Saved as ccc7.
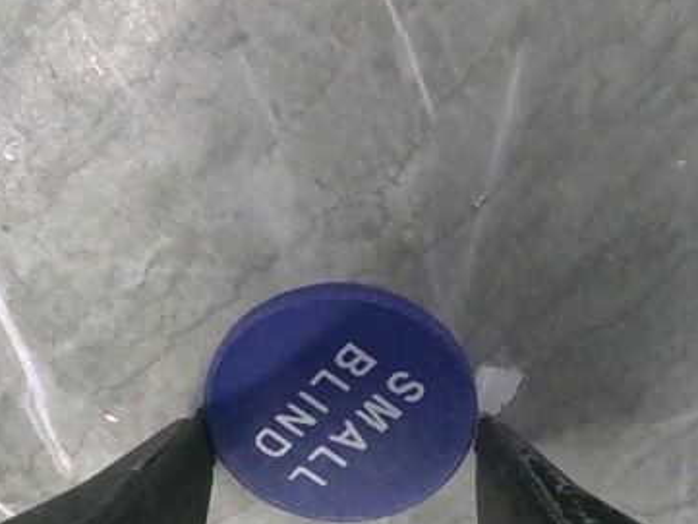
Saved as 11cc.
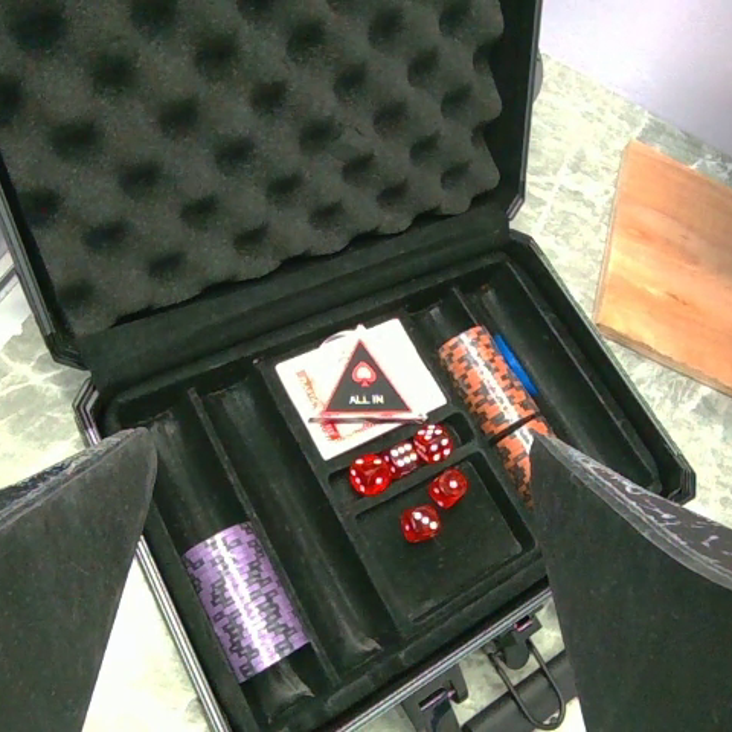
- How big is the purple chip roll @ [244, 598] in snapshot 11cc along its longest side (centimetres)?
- About 6.7 cm.
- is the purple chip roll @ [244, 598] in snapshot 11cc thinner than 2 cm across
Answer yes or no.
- No.
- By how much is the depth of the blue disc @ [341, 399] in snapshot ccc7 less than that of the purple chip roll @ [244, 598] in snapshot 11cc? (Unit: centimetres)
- 17.7 cm.
